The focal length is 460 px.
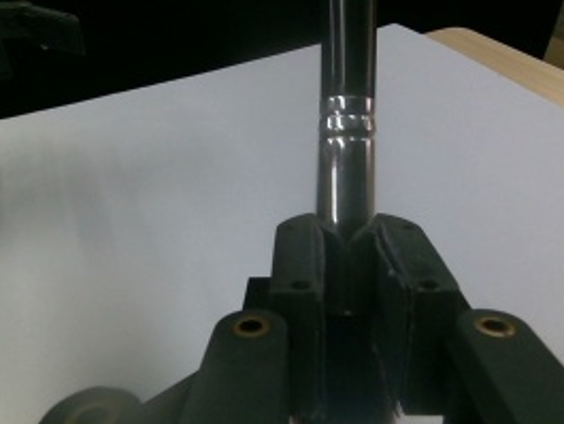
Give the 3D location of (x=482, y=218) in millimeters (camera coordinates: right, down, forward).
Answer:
(135, 4, 305)

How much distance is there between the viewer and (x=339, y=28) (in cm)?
8.0

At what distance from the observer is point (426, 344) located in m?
0.071

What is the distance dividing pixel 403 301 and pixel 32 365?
0.254 m

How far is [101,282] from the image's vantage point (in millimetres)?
302

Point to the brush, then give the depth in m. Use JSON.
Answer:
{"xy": [347, 99], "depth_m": 0.080}

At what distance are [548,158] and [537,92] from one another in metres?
0.157

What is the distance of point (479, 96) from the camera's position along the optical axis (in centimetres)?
43.0

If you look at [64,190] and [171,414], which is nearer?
[171,414]

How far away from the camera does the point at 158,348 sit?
0.842ft

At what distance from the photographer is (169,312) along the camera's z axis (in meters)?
0.276

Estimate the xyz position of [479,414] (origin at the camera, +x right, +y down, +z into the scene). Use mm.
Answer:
(25, 26, 57)

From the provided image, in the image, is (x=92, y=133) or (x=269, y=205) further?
(x=92, y=133)

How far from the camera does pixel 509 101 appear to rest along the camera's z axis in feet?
1.375

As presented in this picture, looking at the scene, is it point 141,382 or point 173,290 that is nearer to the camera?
point 141,382

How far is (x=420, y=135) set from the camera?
0.391 metres

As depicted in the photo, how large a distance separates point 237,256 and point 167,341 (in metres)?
0.072

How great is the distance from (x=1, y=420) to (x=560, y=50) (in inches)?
78.47
